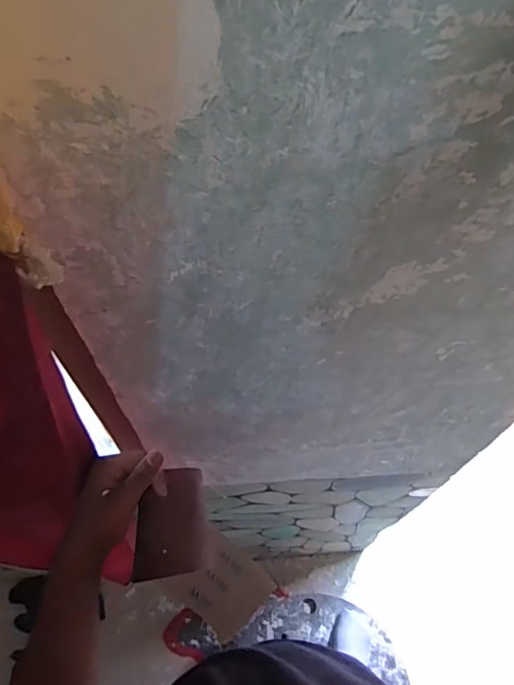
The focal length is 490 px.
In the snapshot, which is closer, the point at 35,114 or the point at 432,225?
the point at 35,114

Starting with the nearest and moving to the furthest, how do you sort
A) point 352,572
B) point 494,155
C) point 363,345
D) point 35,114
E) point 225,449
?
point 35,114
point 494,155
point 363,345
point 225,449
point 352,572

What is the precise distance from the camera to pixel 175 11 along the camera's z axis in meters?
0.245

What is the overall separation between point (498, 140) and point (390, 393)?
38.9 centimetres

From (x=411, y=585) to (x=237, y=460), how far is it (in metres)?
1.141

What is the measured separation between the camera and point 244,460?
826 millimetres

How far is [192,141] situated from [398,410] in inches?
20.82

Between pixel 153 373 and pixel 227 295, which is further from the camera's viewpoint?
pixel 153 373

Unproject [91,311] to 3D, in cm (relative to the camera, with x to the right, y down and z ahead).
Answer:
(-15.2, -2.8, 44.7)

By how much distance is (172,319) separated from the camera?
0.463m

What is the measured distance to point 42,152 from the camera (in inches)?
12.01

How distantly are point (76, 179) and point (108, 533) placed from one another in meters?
0.316

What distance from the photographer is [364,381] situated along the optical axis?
616 millimetres

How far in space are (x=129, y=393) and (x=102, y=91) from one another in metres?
0.378

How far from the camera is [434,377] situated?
621 millimetres

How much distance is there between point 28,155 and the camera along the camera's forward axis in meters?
0.306

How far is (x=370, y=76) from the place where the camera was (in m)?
0.278

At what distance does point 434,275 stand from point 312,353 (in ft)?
0.519

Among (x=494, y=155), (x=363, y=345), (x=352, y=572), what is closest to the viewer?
(x=494, y=155)

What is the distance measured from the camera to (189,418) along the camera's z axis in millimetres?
659

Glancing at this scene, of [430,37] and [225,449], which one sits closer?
[430,37]

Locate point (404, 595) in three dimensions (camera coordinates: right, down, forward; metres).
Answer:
(0.495, 0.850, 1.630)

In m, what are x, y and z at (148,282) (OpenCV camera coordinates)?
(-0.093, -0.051, 0.415)
